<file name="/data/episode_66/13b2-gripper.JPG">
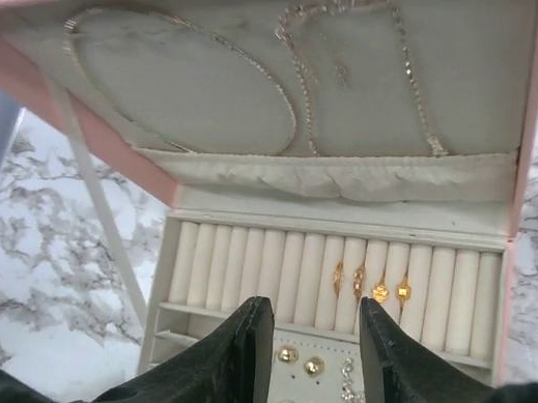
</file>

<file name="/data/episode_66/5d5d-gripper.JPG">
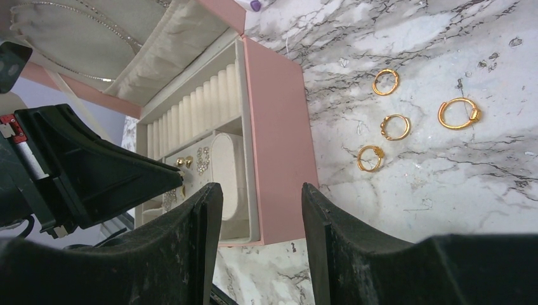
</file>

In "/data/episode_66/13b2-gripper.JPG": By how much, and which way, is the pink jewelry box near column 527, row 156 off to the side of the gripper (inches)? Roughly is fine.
Something like 3 inches to the right.
